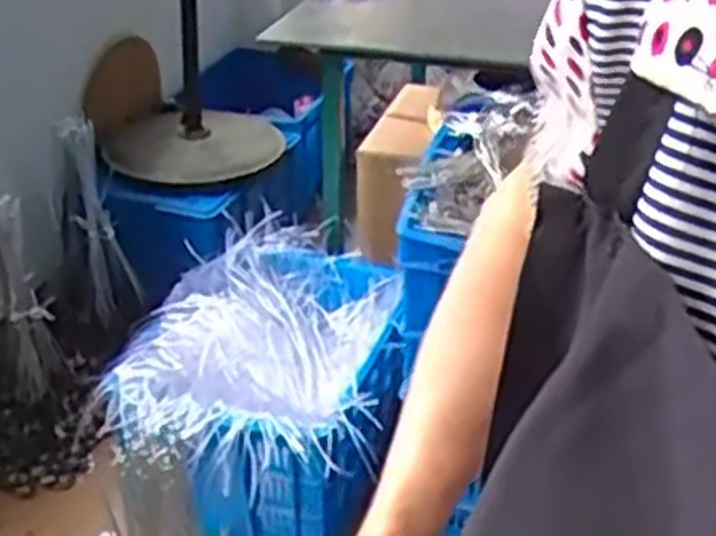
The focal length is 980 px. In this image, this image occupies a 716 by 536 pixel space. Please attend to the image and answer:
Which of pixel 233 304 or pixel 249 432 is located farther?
pixel 233 304

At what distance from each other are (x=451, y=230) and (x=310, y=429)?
403 millimetres

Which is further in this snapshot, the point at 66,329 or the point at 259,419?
the point at 66,329

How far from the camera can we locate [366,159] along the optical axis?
2.00 meters

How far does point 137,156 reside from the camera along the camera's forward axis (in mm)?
2116

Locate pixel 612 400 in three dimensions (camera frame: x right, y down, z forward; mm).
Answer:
(65, 34, 252)

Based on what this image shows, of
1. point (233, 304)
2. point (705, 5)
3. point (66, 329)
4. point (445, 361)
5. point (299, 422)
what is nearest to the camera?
point (705, 5)

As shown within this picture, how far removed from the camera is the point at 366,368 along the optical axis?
5.450ft

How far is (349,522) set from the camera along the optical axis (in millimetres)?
1646

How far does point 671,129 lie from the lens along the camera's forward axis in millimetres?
240

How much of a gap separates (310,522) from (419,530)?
44.12 inches

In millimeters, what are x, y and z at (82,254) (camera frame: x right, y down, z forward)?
(-559, -28, 1996)

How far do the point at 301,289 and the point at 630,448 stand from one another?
1.69 meters

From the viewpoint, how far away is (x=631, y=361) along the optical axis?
245mm

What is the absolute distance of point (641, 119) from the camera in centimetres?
26.1

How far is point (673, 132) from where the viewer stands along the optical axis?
0.24 metres

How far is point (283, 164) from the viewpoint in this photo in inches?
87.32

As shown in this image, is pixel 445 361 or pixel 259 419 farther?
pixel 259 419

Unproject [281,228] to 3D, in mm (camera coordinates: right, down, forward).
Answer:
(-151, -78, 1943)

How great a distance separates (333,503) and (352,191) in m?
0.67

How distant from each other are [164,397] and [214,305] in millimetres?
223

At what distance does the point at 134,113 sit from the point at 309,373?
3.257 ft

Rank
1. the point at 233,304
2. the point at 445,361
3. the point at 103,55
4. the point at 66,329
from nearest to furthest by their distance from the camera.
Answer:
1. the point at 445,361
2. the point at 233,304
3. the point at 66,329
4. the point at 103,55
